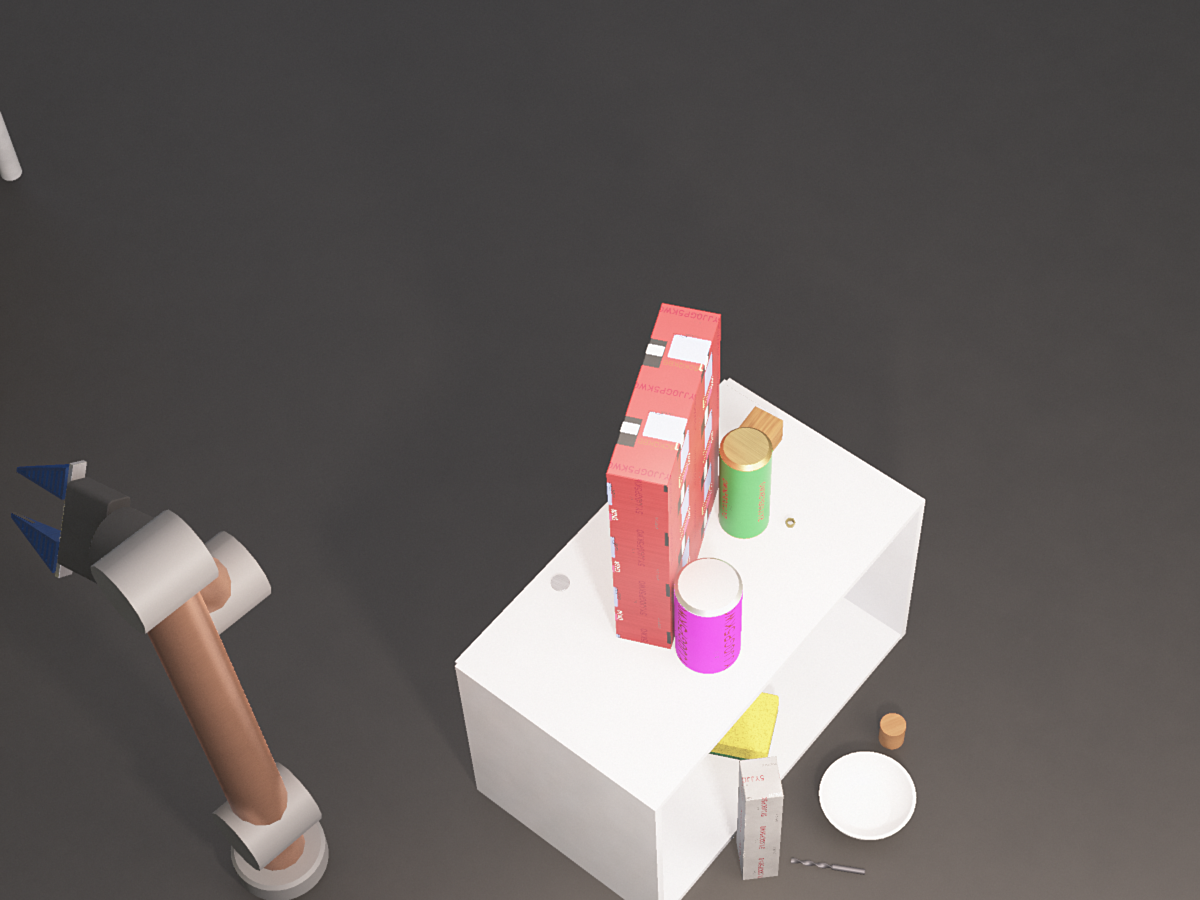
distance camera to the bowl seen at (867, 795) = 8 ft
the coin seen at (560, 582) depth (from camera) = 8 ft
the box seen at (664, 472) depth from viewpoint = 7 ft
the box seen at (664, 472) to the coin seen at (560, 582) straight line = 1 ft
